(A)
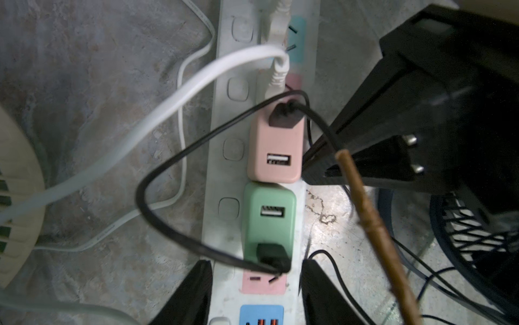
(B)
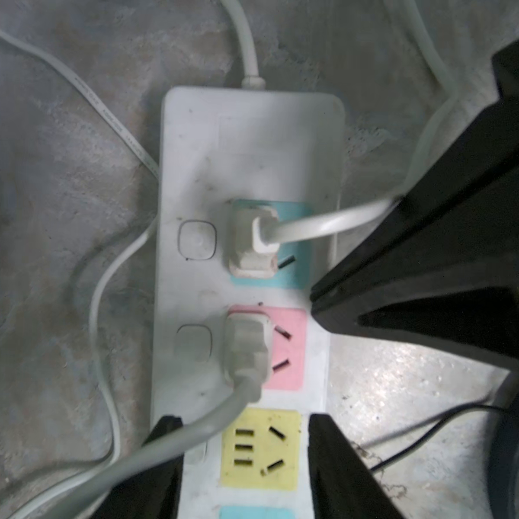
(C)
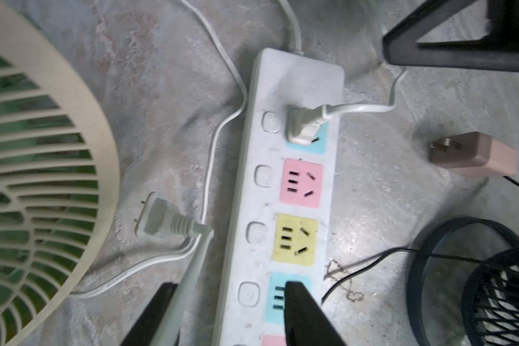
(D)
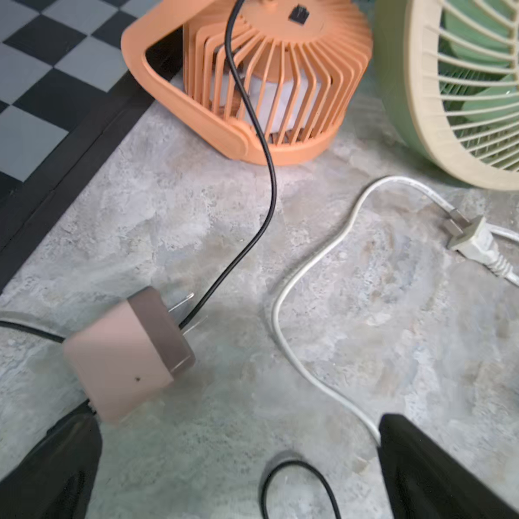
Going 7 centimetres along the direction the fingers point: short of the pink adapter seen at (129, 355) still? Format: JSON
{"estimate": false}
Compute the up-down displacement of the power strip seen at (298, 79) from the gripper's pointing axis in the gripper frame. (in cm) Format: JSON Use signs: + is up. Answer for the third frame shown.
{"up_cm": 4.9}
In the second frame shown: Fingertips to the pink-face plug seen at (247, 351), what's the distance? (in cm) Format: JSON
{"estimate_cm": 2.4}
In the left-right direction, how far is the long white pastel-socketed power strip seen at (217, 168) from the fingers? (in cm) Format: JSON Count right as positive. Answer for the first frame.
{"right_cm": -2.9}
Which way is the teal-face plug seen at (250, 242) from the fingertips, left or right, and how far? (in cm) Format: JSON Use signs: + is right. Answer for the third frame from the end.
{"right_cm": 0.2}
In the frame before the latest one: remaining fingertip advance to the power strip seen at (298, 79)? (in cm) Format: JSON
{"estimate_cm": 14.5}
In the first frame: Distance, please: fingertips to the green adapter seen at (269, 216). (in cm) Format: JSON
{"estimate_cm": 2.6}
